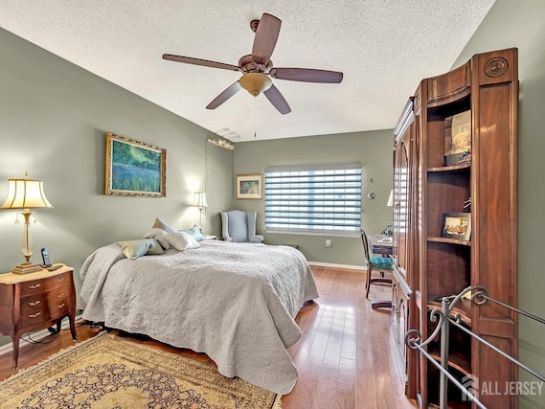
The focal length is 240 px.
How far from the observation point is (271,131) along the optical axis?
4.92m

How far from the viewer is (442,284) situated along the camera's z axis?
1.52 meters

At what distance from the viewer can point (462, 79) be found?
1.29 metres

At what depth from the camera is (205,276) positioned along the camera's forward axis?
2103 mm

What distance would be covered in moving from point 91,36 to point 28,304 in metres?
2.40

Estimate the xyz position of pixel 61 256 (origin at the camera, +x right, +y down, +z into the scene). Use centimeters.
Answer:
(-222, 55, 255)

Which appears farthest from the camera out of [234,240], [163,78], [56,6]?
[234,240]

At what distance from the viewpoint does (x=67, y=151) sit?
2611mm

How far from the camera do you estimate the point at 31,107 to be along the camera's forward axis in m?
2.32

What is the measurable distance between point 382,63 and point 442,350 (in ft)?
8.65

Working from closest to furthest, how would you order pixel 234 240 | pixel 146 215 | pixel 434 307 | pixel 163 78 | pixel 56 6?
pixel 434 307 < pixel 56 6 < pixel 163 78 < pixel 146 215 < pixel 234 240

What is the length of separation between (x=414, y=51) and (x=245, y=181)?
4.03 metres

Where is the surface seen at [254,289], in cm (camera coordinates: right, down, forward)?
(-14, 68, 191)

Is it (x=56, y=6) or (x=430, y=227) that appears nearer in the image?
(x=430, y=227)

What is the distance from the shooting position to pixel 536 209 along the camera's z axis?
119 centimetres

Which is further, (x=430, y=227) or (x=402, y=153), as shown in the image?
(x=402, y=153)

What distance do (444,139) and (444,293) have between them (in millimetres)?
989

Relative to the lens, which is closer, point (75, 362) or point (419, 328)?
point (419, 328)

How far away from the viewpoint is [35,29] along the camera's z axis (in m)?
2.15

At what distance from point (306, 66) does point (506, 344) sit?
274cm

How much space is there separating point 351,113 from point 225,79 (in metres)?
2.09

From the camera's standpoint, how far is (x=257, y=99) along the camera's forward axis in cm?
347

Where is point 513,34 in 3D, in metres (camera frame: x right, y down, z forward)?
(1.46, -1.03, 1.45)
